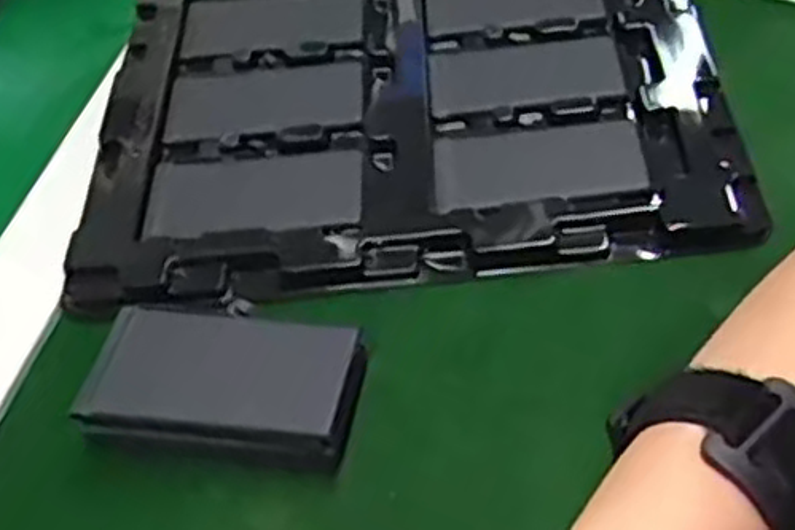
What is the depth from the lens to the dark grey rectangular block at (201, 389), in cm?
35.3
